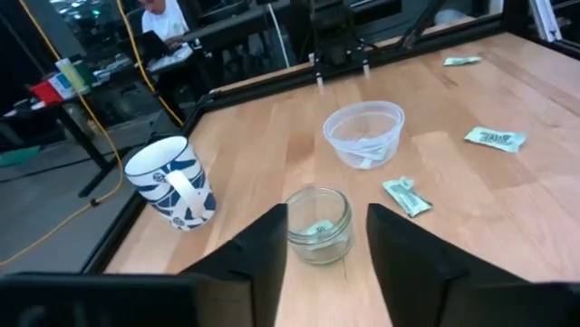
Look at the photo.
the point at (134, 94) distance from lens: 124 inches
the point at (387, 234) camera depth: 3 inches
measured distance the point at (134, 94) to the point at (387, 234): 142 inches
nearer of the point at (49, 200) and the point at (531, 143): the point at (531, 143)
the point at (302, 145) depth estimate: 19 inches
